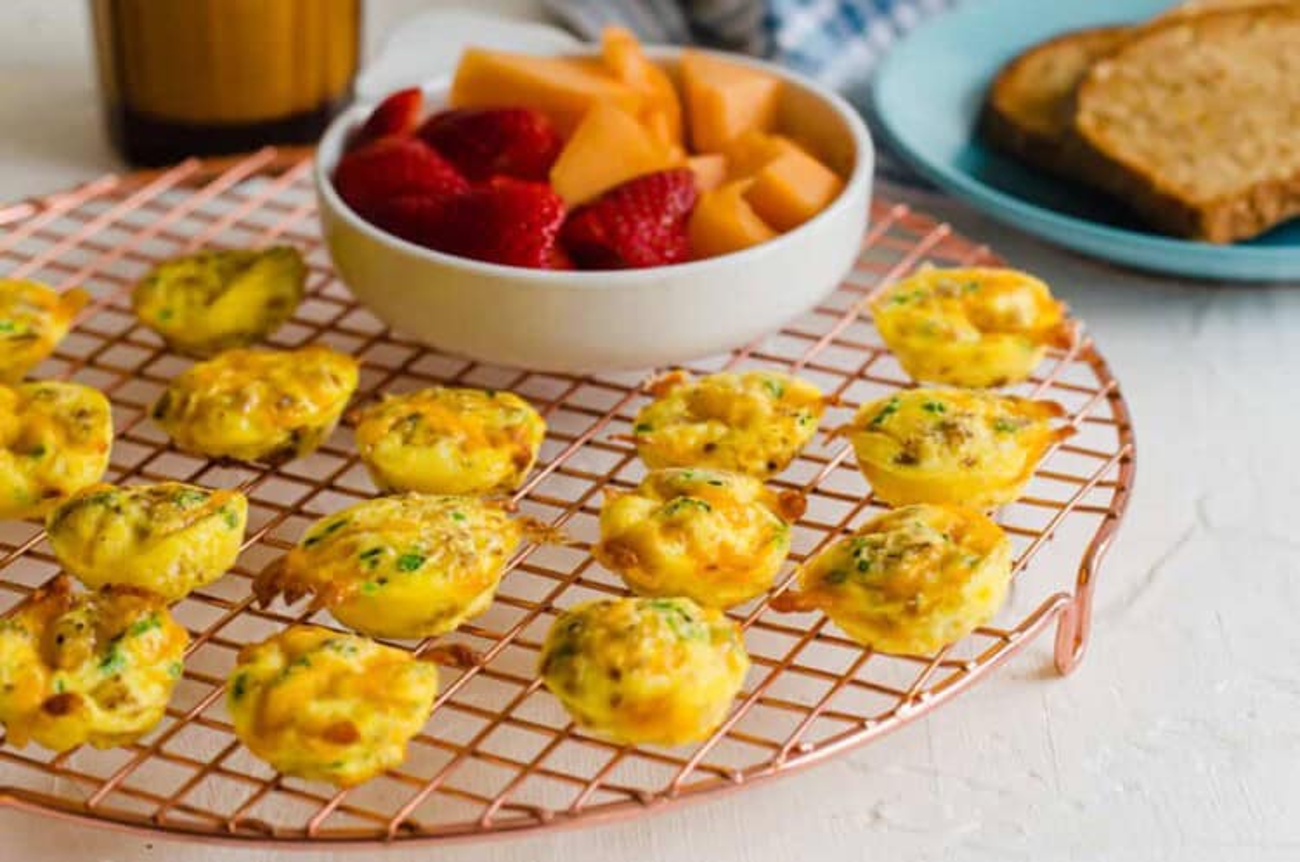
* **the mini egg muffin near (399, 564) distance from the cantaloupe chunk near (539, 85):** 17.9 centimetres
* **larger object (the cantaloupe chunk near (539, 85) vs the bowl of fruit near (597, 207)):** The bowl of fruit
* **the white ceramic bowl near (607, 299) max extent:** 12.1 centimetres
